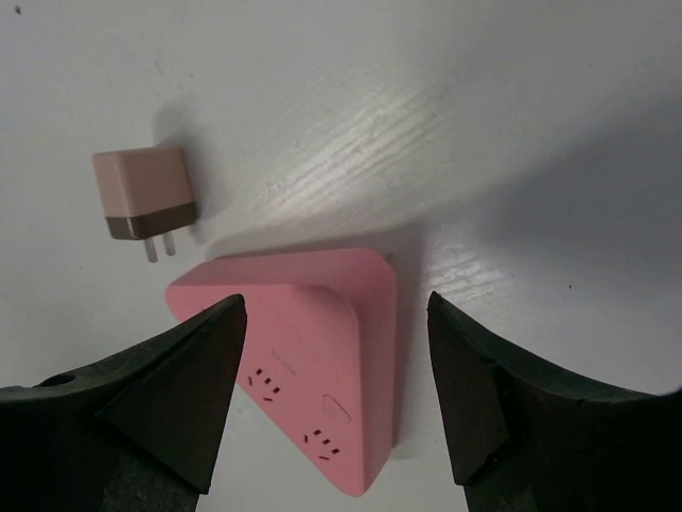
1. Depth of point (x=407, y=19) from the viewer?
It's roughly 15.9 cm from the lens.
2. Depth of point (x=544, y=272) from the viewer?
It's roughly 16.7 cm from the lens.
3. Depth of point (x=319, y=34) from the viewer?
It's roughly 17.6 cm from the lens.
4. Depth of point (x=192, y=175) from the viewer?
It's roughly 23.4 cm from the lens.
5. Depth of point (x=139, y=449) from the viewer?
It's roughly 7.6 cm from the lens.
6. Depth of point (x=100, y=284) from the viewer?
It's roughly 31.1 cm from the lens.
